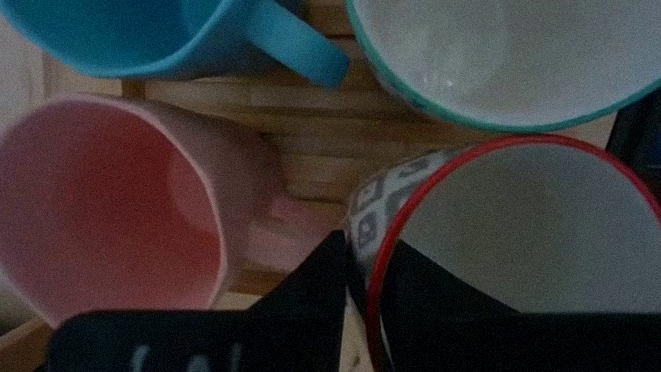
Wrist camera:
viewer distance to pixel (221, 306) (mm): 221
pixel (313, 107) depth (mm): 192
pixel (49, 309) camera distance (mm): 114
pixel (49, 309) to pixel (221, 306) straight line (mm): 116
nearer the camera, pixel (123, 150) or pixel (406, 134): pixel (123, 150)
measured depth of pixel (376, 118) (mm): 188
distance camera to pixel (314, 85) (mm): 189
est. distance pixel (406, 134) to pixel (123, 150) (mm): 140
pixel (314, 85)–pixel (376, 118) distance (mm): 40
